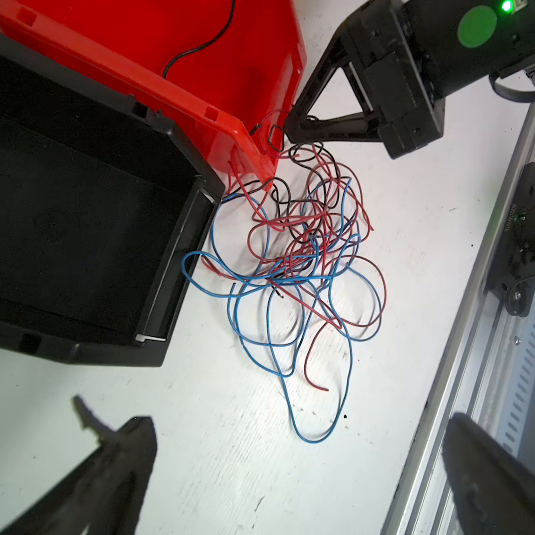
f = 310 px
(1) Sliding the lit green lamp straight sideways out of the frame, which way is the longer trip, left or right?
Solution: Left
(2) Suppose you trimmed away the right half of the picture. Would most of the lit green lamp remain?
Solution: No
